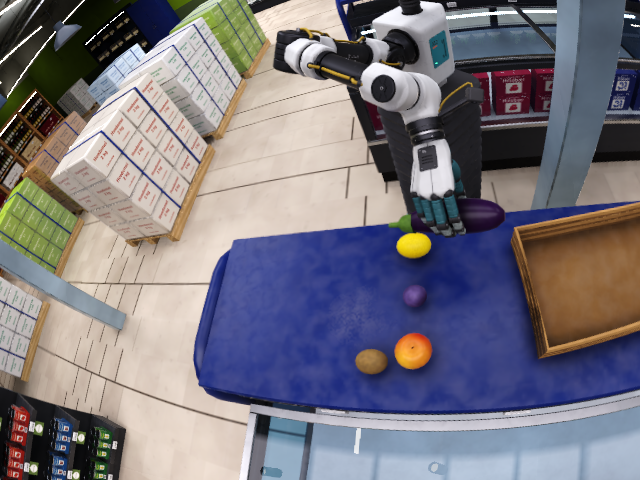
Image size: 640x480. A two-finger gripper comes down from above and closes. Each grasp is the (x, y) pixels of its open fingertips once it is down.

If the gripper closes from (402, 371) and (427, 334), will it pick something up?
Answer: Yes

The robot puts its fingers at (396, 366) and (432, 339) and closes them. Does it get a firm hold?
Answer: Yes

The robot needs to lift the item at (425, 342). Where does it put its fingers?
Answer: [[393, 362], [434, 341]]

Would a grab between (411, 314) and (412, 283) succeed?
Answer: Yes

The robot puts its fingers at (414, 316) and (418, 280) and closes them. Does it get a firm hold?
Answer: Yes

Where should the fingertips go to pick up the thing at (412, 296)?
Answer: [[399, 303], [431, 293]]

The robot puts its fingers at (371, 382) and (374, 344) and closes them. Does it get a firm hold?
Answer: Yes

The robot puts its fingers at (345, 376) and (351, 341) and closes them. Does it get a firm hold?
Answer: No

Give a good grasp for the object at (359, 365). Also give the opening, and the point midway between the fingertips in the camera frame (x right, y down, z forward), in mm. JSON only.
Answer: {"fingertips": [[371, 379], [373, 346]], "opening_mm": 70, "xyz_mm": [107, 250, 624]}

